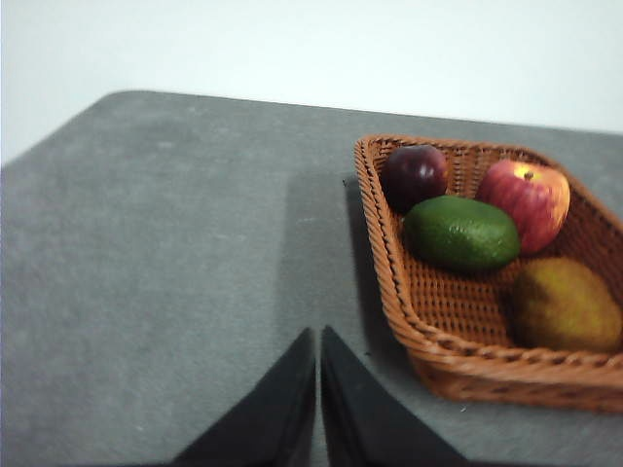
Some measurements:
fingertip-to-green fruit at <461, 233> distance	0.222 metres.
the brown wicker basket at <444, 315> offset left or right of the gripper	0.084 metres to the right.
the brown wicker basket offset from the fingertips along pointing direction	0.157 metres.
